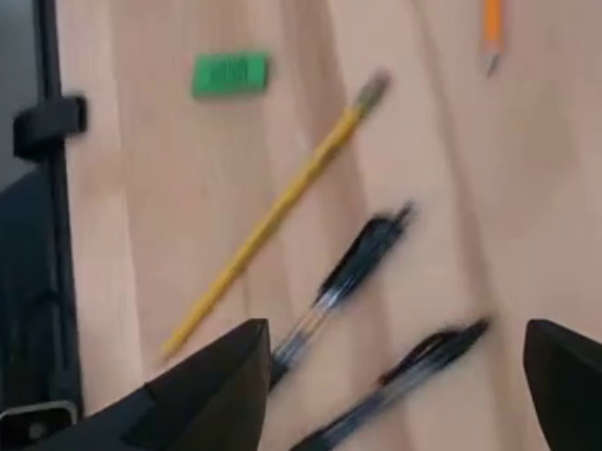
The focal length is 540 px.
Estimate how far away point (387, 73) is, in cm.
25.9
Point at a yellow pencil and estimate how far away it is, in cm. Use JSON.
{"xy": [276, 221], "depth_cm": 26.8}
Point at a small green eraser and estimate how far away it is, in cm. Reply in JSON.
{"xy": [229, 73], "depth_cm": 28.5}
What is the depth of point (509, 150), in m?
0.234
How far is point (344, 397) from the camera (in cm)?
24.6
